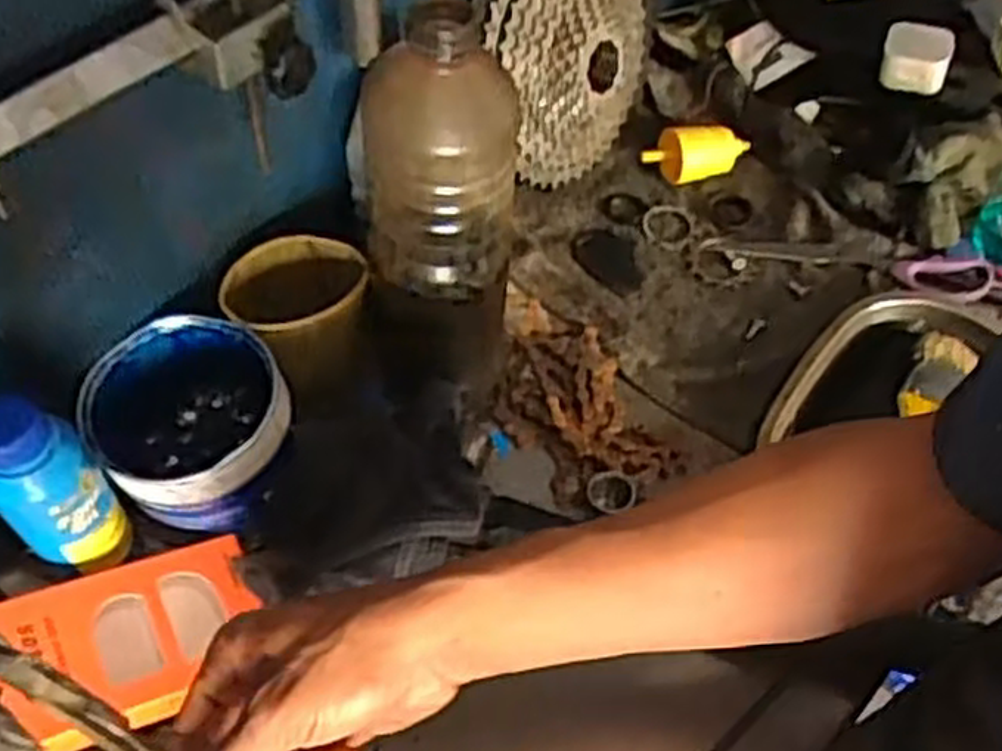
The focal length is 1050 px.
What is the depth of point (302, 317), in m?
0.589
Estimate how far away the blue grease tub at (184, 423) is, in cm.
57.2
